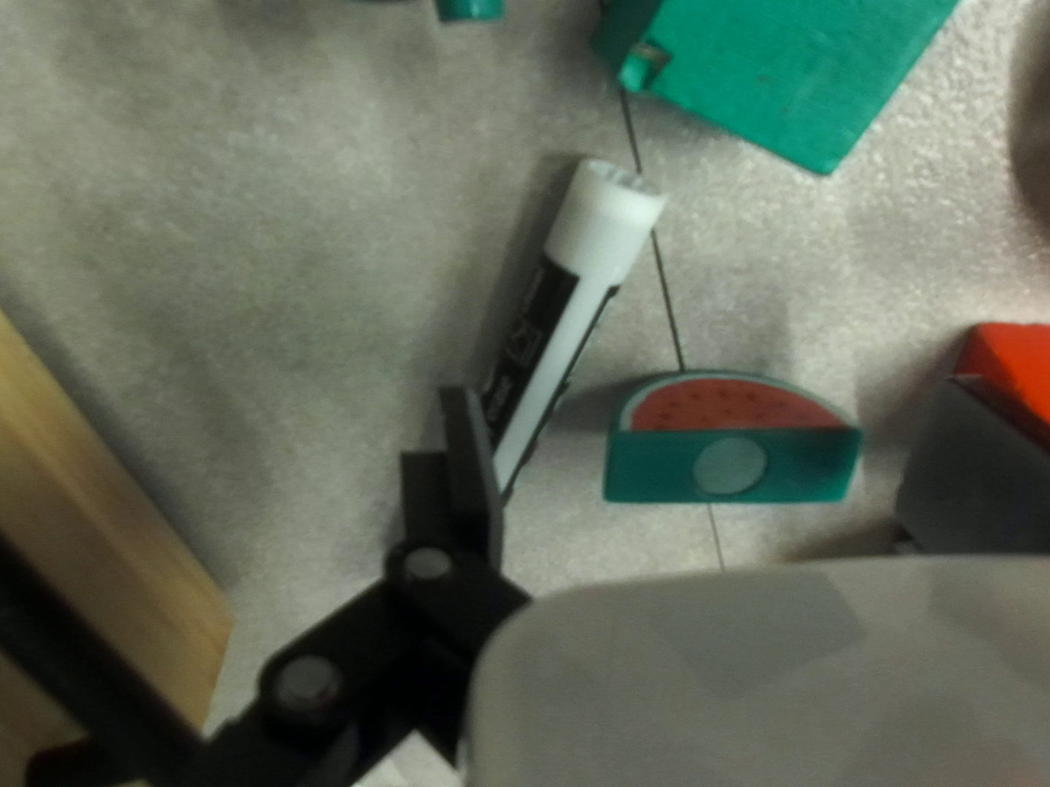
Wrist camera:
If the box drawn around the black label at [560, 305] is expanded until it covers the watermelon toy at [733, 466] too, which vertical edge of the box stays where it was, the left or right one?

left

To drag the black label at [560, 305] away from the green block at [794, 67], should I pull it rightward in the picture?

no

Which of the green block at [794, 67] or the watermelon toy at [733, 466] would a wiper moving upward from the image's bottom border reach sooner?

the watermelon toy

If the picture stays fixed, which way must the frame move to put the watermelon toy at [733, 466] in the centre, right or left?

right

